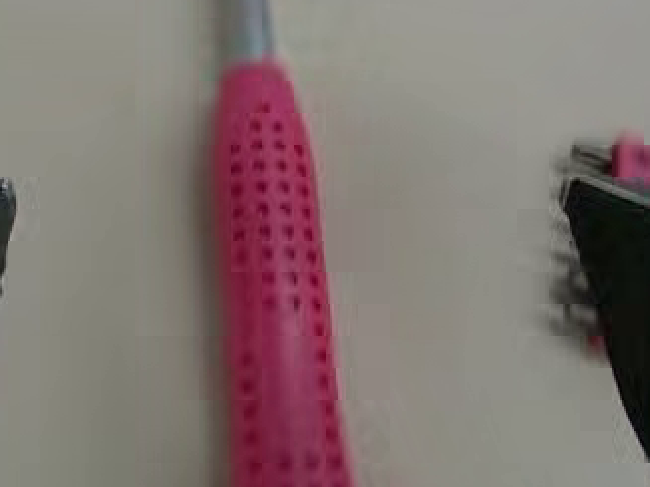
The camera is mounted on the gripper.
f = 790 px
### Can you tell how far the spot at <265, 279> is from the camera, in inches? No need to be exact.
6 in

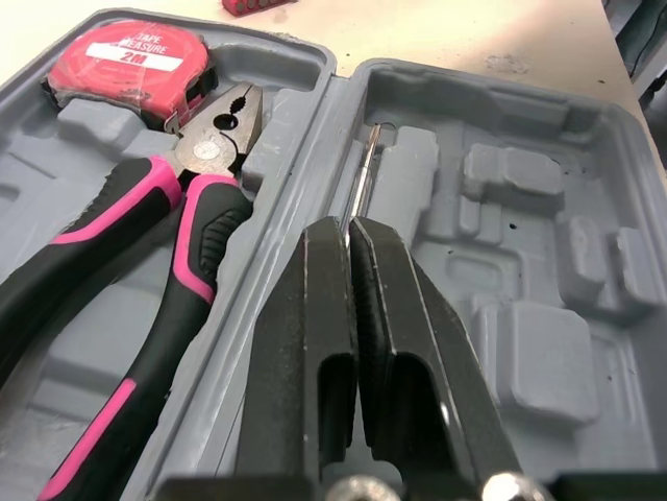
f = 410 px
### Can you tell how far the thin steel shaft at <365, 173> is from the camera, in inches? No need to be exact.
6 in

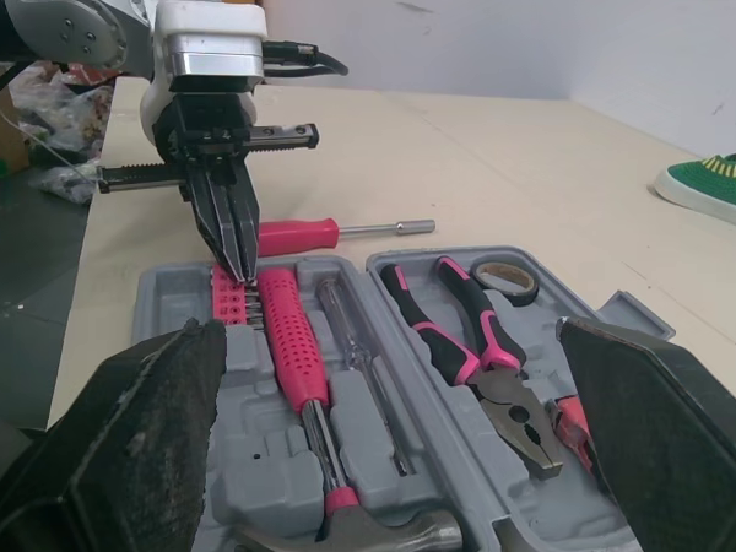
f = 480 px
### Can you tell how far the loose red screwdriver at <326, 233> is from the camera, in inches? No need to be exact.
13 in

